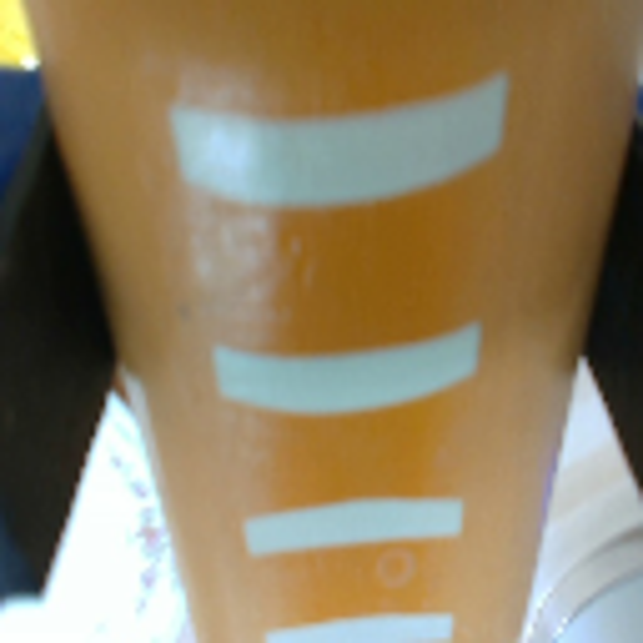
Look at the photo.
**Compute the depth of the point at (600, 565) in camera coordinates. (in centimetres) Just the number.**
48.4

